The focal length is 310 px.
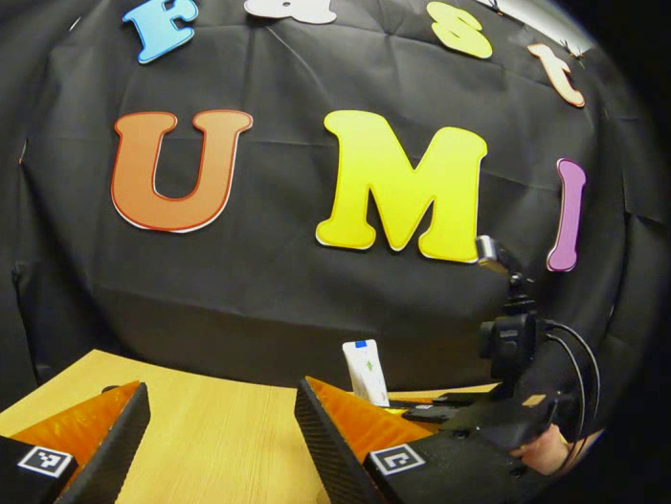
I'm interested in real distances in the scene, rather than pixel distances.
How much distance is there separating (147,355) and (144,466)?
360mm

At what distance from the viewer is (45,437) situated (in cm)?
4.8

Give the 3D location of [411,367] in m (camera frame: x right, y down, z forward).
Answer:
(0.189, 0.283, 0.640)

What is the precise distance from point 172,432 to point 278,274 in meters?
0.385

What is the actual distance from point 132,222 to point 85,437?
0.592 m

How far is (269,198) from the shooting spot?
0.572m

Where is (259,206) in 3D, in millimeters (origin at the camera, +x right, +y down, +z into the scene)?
(-142, -100, 571)

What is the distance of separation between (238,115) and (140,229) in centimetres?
34.4

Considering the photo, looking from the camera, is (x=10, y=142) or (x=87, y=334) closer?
(x=10, y=142)

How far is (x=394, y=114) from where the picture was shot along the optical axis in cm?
57.8

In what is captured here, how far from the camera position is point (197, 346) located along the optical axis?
1.896ft

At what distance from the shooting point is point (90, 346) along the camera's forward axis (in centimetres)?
54.6

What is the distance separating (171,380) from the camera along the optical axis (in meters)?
0.524

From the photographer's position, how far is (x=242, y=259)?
57.1 cm

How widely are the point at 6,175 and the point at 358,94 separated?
31.70 inches

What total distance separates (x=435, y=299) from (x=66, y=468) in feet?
2.106

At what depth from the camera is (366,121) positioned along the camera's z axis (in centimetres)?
57.3

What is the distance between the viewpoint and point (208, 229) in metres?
0.558

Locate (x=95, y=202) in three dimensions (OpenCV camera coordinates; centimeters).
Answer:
(-50.3, -13.1, 50.1)
